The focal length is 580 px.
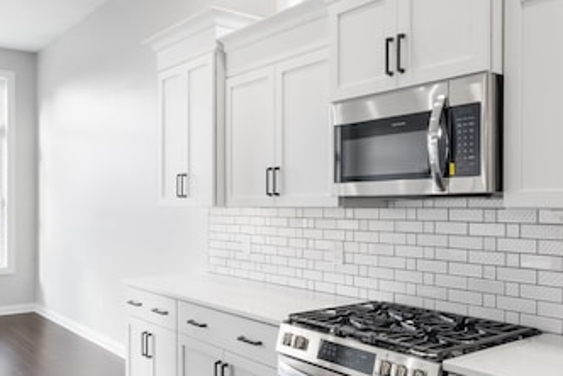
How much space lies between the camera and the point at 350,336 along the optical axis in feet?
7.02

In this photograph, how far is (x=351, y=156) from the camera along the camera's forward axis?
2.55 m

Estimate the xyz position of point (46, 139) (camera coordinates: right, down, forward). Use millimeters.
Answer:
(-2943, -602, 7195)

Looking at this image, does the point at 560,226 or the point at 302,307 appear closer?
the point at 560,226

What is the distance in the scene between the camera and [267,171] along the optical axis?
3.11 m

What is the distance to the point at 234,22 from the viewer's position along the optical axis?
3.49 meters

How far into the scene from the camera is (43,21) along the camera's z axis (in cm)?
630

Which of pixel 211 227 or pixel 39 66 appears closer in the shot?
pixel 211 227

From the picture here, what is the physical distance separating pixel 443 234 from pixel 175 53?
7.02ft

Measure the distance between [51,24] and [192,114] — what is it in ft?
12.0

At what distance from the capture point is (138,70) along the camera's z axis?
514 centimetres

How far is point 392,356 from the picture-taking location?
1.97 m

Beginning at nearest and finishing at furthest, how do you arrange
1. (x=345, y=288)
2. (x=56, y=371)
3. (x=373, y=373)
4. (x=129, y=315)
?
(x=373, y=373), (x=345, y=288), (x=129, y=315), (x=56, y=371)

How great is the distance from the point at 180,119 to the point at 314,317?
1.85 m

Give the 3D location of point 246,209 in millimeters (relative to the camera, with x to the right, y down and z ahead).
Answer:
(-232, 142, 3826)

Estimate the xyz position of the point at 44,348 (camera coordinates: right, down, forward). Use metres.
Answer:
(-2.33, 1.58, 5.58)

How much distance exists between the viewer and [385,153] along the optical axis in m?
2.39

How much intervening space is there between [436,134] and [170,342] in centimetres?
193

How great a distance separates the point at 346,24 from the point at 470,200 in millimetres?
920

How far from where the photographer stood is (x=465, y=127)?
2.10 metres

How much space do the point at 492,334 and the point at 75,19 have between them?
5.61m

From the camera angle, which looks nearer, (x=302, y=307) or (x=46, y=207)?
(x=302, y=307)

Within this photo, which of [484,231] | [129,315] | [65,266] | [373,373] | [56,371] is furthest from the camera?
[65,266]
